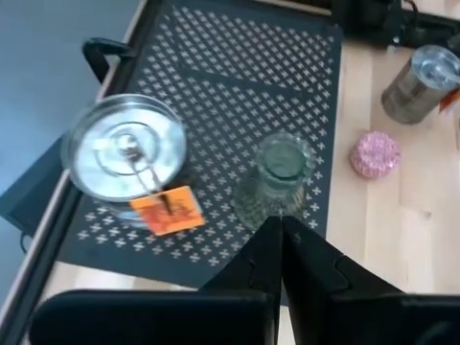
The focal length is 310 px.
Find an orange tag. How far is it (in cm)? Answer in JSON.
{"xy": [165, 223], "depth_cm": 21.1}
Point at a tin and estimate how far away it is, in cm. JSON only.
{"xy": [125, 145], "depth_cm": 19.6}
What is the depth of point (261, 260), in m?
0.071
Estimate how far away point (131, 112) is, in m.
0.207
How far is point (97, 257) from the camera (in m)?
0.254
